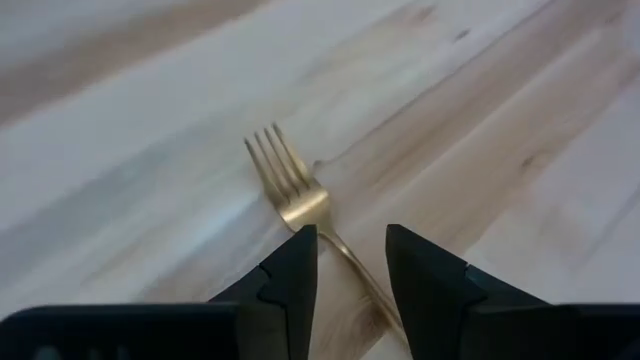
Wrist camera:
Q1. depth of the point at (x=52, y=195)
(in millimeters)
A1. 139

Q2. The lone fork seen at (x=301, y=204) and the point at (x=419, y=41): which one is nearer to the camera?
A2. lone fork seen at (x=301, y=204)

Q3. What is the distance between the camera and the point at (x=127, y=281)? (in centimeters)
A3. 13.2

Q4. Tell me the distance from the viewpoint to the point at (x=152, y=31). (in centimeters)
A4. 17.5

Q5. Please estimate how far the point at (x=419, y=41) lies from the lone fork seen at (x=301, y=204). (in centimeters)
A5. 13.0

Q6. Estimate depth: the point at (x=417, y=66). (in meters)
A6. 0.194

